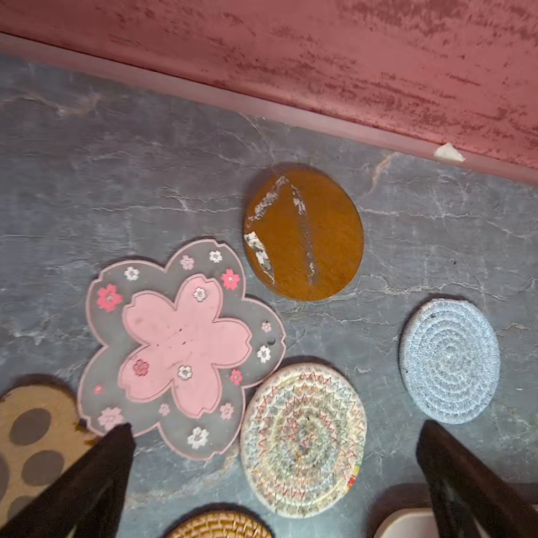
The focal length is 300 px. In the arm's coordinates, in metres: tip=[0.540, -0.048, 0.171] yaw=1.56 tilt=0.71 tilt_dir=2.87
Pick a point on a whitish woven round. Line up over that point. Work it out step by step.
Whitish woven round: pixel (304, 421)
Going straight down, the gripper lands at: (230, 378)
Offset right in the image: about 0.060 m
Offset up in the image: about -0.033 m
Image right, in the arm's axes = (cos(yaw), sin(yaw)) = (cos(1.56), sin(1.56)) = (0.011, 1.000)
Image up, in the arm's axes = (-sin(yaw), cos(yaw)) = (-1.000, 0.011)
Move = offset right * image right + offset up * image up = 0.060 * (0.011, 1.000) + (-0.033) * (-1.000, 0.011) = (0.034, 0.060) m
Goal = tip + move = (0.540, -0.048) + (0.034, 0.060) = (0.574, 0.012) m
Distance to move = sqrt(0.034^2 + 0.060^2) = 0.069 m
Already lined up (within 0.02 m)? 0.069 >= 0.02, so no
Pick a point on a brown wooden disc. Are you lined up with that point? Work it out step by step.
Brown wooden disc: pixel (301, 223)
Going straight down, the gripper lands at: (230, 378)
Offset right in the image: about 0.058 m
Offset up in the image: about 0.121 m
Image right, in the arm's axes = (cos(yaw), sin(yaw)) = (cos(1.56), sin(1.56)) = (0.011, 1.000)
Image up, in the arm's axes = (-sin(yaw), cos(yaw)) = (-1.000, 0.011)
Move = offset right * image right + offset up * image up = 0.058 * (0.011, 1.000) + 0.121 * (-1.000, 0.011) = (-0.120, 0.059) m
Goal = tip + move = (0.540, -0.048) + (-0.120, 0.059) = (0.420, 0.011) m
Distance to move = sqrt((-0.120)^2 + 0.059^2) = 0.134 m
Lined up (within 0.02 m)? 0.134 >= 0.02, so no
